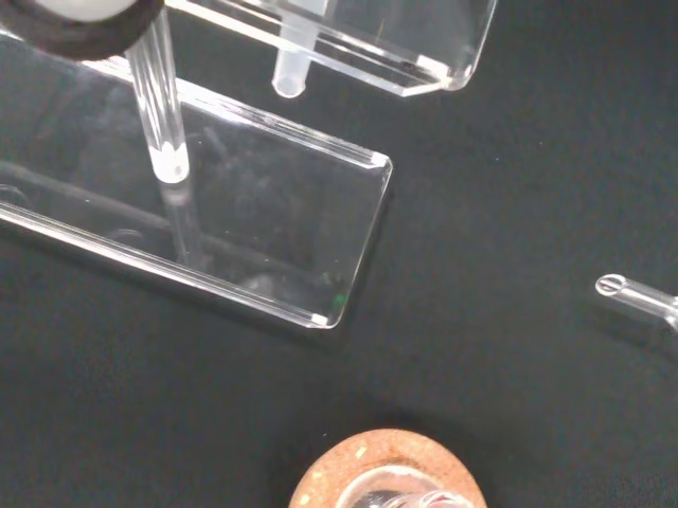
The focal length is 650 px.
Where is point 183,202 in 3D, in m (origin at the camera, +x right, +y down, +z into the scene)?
(-0.076, -0.025, 0.311)

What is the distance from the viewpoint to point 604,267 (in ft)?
1.10

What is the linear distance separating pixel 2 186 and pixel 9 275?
4.4cm

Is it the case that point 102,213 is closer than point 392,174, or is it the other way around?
point 102,213

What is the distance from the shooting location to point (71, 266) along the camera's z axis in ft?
0.96

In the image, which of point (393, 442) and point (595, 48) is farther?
point (595, 48)

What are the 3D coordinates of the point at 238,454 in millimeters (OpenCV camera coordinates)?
(-43, 84, 275)

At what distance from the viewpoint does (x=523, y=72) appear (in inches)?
14.70

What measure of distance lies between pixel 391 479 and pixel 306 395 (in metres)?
0.06

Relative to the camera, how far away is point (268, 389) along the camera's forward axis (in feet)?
0.94

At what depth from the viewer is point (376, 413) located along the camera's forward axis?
0.29 meters

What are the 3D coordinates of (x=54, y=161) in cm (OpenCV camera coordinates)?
(-13.6, -4.5, 30.9)

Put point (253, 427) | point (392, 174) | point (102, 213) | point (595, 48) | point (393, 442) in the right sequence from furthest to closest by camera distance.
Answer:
point (595, 48), point (392, 174), point (102, 213), point (253, 427), point (393, 442)

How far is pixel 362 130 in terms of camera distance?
34.3 cm

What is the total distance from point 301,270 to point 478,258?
0.09 m

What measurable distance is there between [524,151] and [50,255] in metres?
0.24

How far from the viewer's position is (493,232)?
333 mm

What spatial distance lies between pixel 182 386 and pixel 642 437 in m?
0.21

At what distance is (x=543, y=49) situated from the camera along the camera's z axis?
38.2cm

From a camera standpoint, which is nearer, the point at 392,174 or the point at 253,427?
the point at 253,427

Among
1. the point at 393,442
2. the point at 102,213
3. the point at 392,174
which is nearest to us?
the point at 393,442

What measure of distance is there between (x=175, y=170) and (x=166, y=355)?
8.7cm

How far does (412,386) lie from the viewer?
297 millimetres
